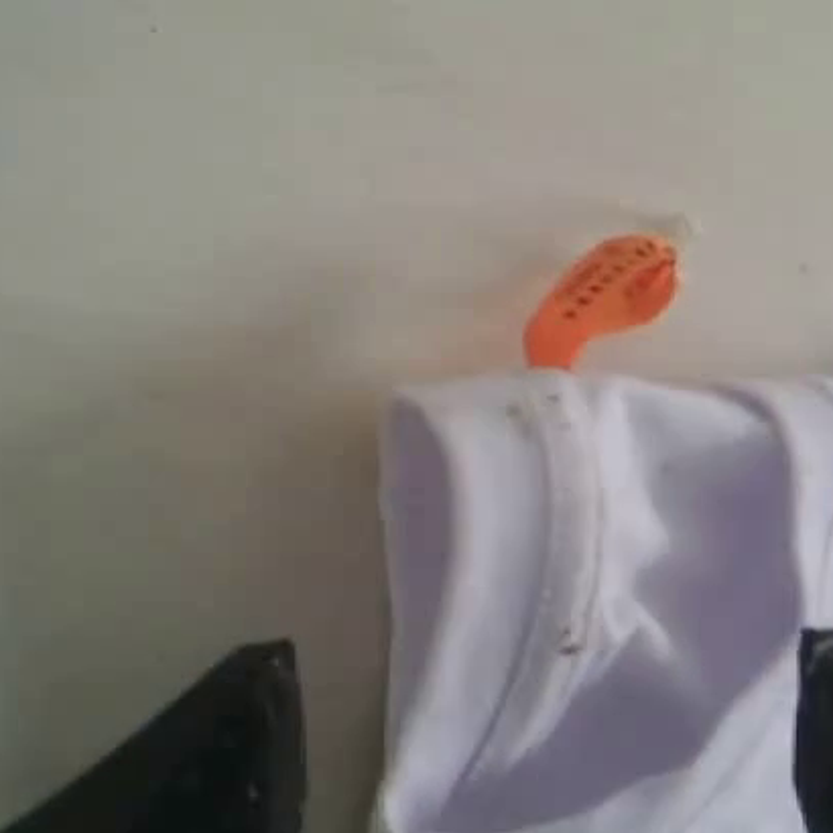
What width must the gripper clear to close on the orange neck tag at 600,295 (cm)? The orange neck tag at 600,295: about 1.6 cm.
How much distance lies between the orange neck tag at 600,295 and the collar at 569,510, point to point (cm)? My estimate is 5.1 cm.
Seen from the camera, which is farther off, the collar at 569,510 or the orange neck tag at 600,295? That would be the orange neck tag.
